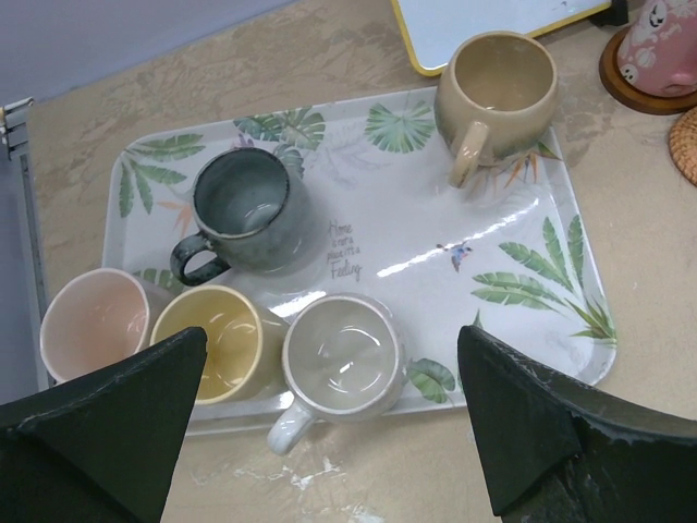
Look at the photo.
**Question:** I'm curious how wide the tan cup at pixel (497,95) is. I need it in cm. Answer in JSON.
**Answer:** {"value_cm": 9.5}

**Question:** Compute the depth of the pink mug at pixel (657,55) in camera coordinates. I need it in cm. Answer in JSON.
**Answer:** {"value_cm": 37.2}

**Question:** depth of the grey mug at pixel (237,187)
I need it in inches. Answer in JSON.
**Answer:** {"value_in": 14.8}

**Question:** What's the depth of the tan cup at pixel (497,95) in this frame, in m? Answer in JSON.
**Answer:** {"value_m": 0.401}

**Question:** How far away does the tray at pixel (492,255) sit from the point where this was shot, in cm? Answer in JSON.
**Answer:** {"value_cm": 38.0}

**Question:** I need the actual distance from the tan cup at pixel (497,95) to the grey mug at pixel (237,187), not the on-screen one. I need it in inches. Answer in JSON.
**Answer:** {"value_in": 10.2}

